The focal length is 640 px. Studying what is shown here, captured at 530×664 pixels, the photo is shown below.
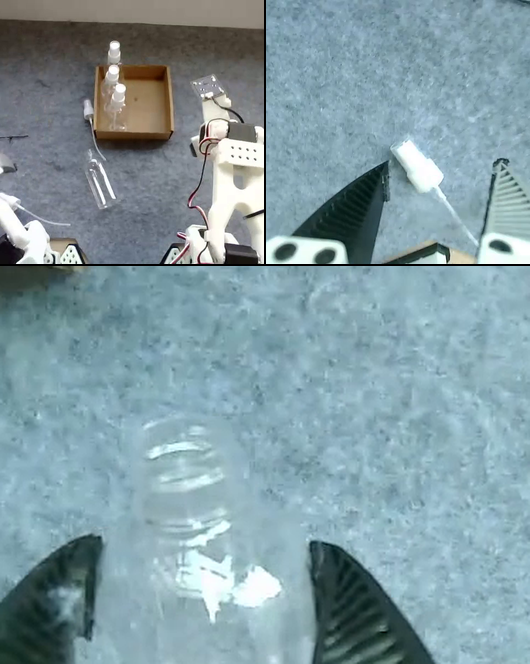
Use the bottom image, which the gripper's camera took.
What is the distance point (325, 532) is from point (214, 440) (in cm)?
4.6

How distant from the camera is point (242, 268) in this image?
0.185 meters

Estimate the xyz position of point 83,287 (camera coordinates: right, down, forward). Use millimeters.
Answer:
(-52, -50, 178)

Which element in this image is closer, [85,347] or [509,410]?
[85,347]

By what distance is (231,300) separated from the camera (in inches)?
7.31

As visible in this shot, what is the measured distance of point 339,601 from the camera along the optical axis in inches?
4.19

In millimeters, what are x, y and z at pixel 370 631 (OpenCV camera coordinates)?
(16, 25, 99)

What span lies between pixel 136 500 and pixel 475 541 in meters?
0.111

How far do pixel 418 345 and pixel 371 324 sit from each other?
1.6 centimetres

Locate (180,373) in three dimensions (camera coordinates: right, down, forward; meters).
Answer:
(-0.025, -0.027, 0.187)

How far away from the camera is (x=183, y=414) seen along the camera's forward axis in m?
0.189

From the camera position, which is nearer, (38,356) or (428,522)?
(38,356)

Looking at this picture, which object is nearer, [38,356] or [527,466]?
[38,356]

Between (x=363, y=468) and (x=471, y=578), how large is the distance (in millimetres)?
53

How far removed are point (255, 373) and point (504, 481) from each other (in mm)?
89

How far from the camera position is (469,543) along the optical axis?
8.43 inches

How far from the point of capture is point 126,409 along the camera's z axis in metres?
0.186

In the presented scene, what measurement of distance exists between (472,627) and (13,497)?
0.504 feet

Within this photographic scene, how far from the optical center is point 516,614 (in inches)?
8.72

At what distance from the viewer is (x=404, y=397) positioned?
0.201m

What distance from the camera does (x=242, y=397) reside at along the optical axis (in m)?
0.192
